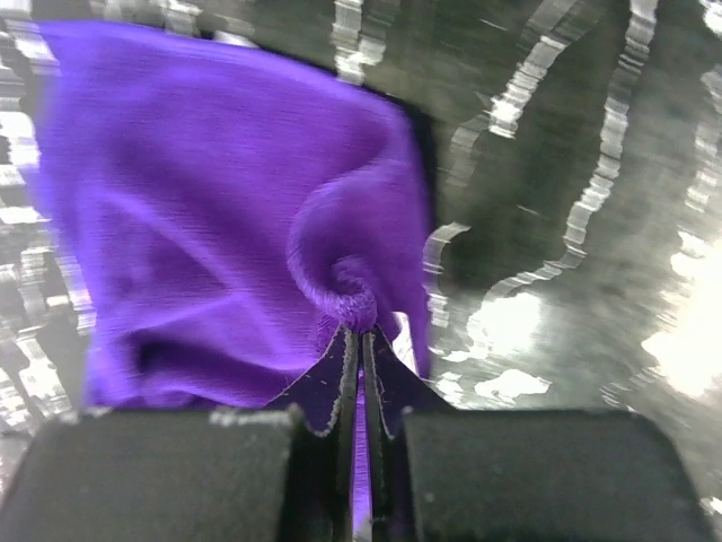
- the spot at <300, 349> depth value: 17 cm.
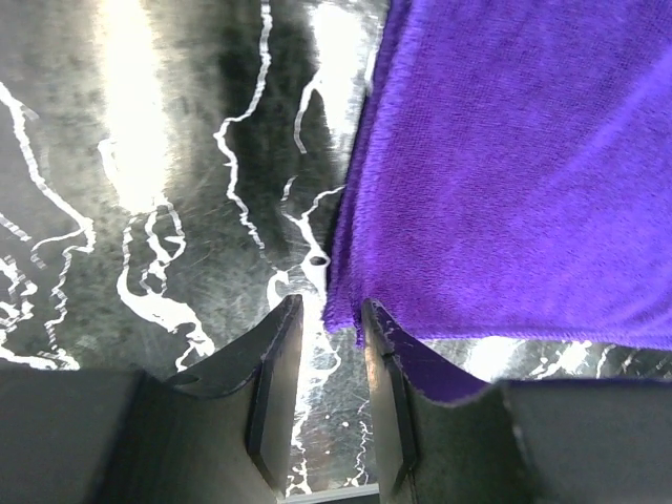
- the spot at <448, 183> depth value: 14 cm.
